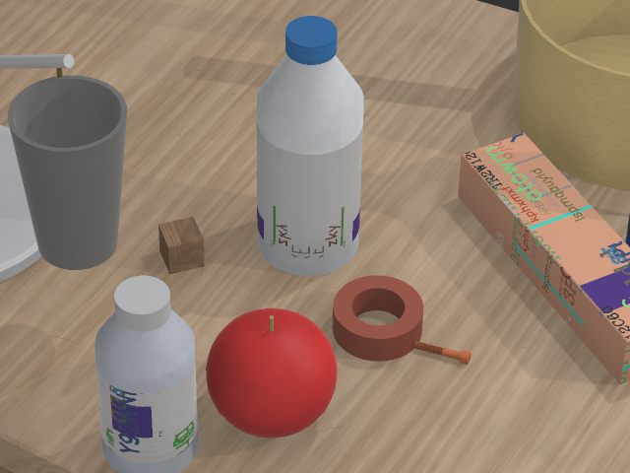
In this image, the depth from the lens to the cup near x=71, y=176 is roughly 1.22 m.
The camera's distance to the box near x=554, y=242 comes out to 1.35 m.
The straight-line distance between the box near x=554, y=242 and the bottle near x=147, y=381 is 0.29 m.
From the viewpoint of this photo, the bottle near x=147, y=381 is 1.20 m away.
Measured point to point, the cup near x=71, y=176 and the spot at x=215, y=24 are 0.37 m apart.
